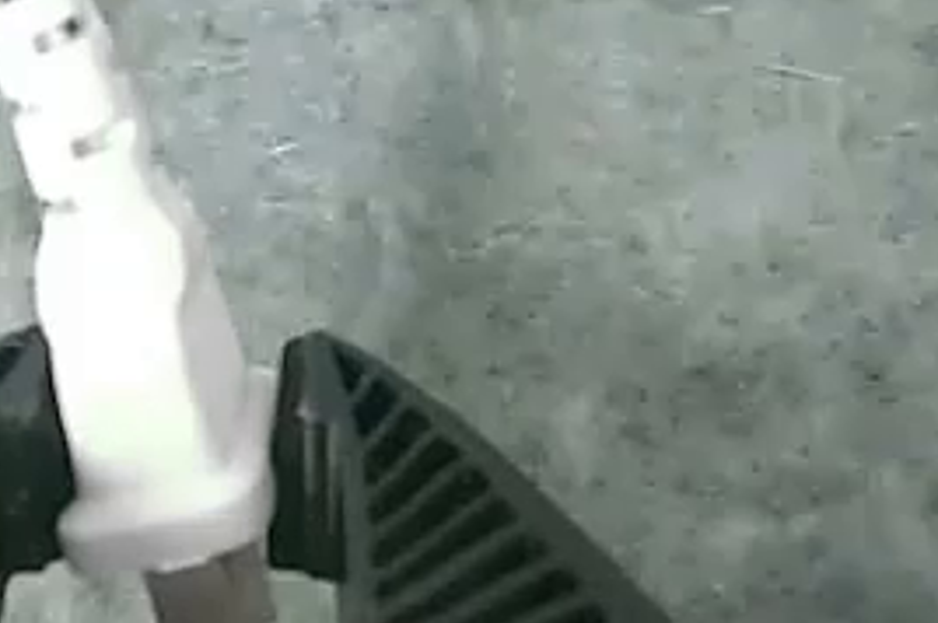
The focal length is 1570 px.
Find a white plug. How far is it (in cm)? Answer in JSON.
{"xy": [159, 393], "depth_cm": 11.9}
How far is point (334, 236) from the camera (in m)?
0.17
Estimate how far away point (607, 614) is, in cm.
9.6
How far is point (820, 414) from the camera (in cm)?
14.2
